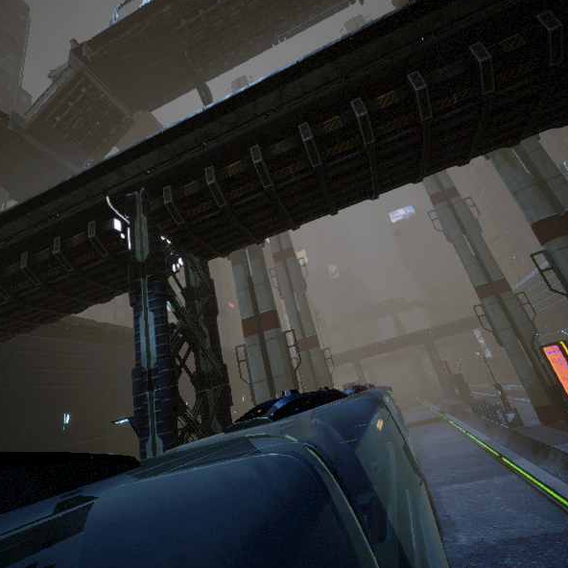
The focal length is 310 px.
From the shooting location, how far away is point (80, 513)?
55.5 feet

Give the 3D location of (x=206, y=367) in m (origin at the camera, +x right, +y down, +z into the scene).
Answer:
(-2.50, 2.72, 9.96)

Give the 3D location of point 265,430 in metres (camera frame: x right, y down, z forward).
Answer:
(-0.96, 7.51, 15.80)

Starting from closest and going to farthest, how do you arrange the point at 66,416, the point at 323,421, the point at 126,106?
the point at 323,421, the point at 66,416, the point at 126,106

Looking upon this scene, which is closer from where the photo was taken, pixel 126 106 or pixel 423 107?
pixel 423 107

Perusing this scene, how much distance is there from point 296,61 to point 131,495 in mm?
8279

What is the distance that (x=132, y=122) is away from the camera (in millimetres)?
25933

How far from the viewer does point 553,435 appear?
18.0 metres

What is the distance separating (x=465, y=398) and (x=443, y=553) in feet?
126

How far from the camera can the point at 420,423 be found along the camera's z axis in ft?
137

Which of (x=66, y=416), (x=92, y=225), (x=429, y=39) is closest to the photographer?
(x=429, y=39)

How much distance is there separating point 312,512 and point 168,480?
1127 mm

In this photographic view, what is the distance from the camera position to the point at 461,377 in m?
43.6

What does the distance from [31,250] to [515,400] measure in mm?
43457

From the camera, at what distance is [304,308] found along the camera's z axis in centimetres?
2805

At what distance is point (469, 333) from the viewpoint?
248ft

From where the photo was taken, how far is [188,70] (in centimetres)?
2176

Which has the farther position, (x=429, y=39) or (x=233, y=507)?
(x=429, y=39)

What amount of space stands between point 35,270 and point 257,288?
1061 centimetres

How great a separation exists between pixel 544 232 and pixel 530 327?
37.2 feet

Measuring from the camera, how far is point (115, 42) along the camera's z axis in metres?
20.5

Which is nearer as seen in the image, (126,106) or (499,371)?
(126,106)

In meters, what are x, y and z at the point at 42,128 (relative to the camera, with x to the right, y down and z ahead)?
(-17.22, -11.12, 21.94)
